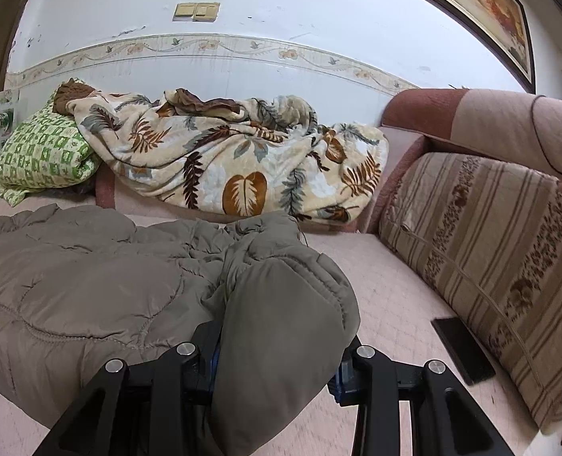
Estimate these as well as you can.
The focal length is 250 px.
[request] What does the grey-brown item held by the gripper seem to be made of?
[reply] Fabric
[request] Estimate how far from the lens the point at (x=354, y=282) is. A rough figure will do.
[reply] 46 centimetres
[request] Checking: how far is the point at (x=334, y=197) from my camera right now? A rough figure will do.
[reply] 62 centimetres
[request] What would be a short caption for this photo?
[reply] Gripper handling a garment on a sofa
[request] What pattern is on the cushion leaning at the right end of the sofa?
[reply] Stripes with floral motifs
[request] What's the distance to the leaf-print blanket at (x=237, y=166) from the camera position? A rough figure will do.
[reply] 60 centimetres
